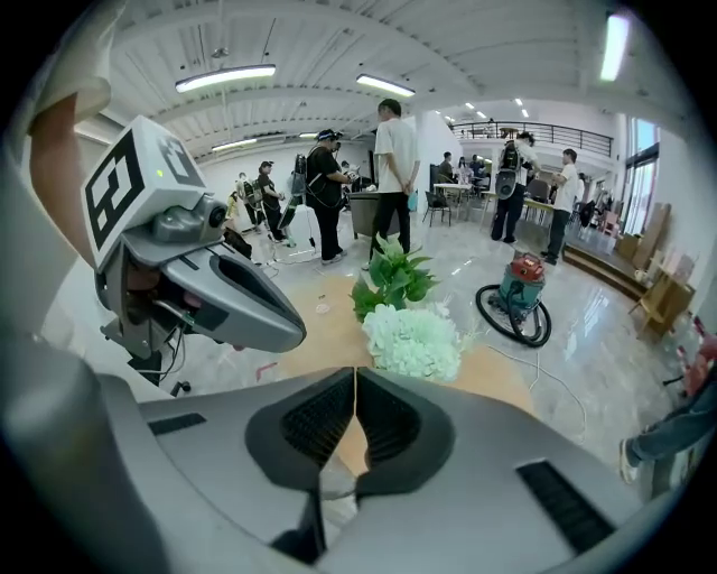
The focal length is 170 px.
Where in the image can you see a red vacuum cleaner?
[518, 294]

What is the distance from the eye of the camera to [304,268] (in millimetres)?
2148

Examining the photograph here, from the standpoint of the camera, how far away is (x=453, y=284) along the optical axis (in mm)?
1486

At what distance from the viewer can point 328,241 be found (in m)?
2.059

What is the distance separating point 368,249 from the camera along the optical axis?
2.341 m

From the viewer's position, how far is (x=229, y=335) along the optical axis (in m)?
0.091

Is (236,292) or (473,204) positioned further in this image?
(473,204)

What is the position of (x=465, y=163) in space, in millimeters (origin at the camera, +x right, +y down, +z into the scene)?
(3113, -3525, 3780)

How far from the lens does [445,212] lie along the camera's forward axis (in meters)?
3.493

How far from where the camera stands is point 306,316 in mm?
674

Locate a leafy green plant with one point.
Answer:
(393, 279)

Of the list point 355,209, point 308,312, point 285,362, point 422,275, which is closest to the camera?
point 422,275

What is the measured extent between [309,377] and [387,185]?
61.72 inches

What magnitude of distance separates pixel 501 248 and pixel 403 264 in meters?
2.676

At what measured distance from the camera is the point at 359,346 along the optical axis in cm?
51.9

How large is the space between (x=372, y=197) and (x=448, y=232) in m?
1.564

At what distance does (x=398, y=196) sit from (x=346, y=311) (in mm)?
1241

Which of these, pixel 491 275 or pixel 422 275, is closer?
pixel 422 275

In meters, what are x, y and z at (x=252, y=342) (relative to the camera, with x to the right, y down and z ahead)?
(-0.071, 0.039, 0.100)
